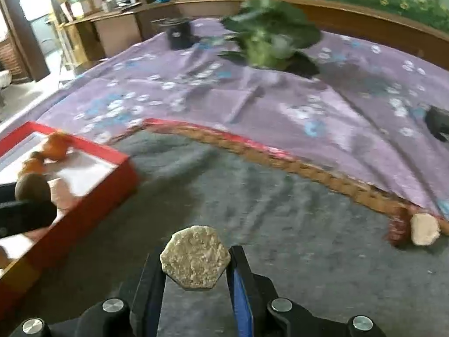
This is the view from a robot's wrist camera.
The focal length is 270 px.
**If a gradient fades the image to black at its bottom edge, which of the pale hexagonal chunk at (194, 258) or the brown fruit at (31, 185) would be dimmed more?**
the pale hexagonal chunk

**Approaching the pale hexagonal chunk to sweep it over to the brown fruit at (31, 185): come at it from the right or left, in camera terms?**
right

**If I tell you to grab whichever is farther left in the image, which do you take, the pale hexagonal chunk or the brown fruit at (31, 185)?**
the brown fruit

